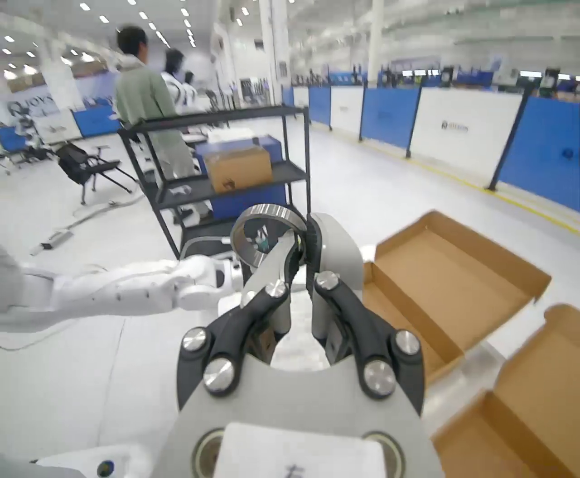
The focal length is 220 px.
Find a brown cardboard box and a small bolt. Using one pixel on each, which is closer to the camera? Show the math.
Brown cardboard box: pixel (437, 281), depth ≈ 54.3 cm
Small bolt: pixel (379, 375), depth ≈ 5.6 cm
Compare the depths: 5.6 < 54.3
Closer: small bolt
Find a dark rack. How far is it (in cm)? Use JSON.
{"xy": [287, 173], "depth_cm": 124.7}
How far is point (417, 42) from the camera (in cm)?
390.9
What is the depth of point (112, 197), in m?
2.748
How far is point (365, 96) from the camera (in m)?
4.157
